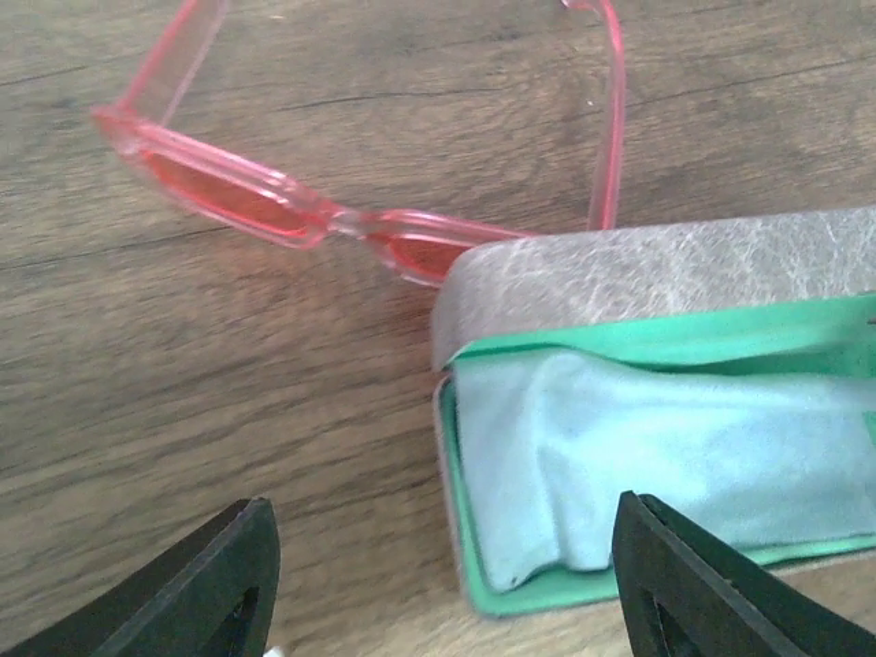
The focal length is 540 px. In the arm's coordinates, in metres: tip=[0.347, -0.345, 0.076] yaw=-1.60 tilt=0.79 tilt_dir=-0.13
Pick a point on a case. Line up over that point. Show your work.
Case: at (756, 293)
Spot straight below the gripper: (425, 528)
Error right in the image ≈ 0.052 m
Error up in the image ≈ 0.038 m
Image right, in the arm's axes = (cos(yaw), sin(yaw)) = (cos(-1.60), sin(-1.60)) = (-0.029, -1.000)
Image up, in the arm's axes = (-sin(yaw), cos(yaw)) = (1.000, -0.029)
Move = error right × image right + error up × image up = 0.052 × (-0.029, -1.000) + 0.038 × (1.000, -0.029) = (0.036, -0.053) m
Goal = tip + move = (0.347, -0.345) + (0.036, -0.053) = (0.383, -0.398) m
Length of the move = √(0.036² + (-0.053)²) = 0.064 m
Already lined up (within 0.02 m)? 0.064 ≥ 0.02, so no
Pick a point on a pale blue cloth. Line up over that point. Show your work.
Pale blue cloth: at (764, 459)
Spot straight below the gripper: (425, 528)
Error right in the image ≈ 0.105 m
Error up in the image ≈ 0.019 m
Image right, in the arm's axes = (cos(yaw), sin(yaw)) = (cos(-1.60), sin(-1.60)) = (-0.029, -1.000)
Image up, in the arm's axes = (-sin(yaw), cos(yaw)) = (1.000, -0.029)
Move = error right × image right + error up × image up = 0.105 × (-0.029, -1.000) + 0.019 × (1.000, -0.029) = (0.016, -0.106) m
Goal = tip + move = (0.347, -0.345) + (0.016, -0.106) = (0.363, -0.451) m
Length of the move = √(0.016² + (-0.106)²) = 0.107 m
Already lined up (within 0.02 m)? 0.107 ≥ 0.02, so no
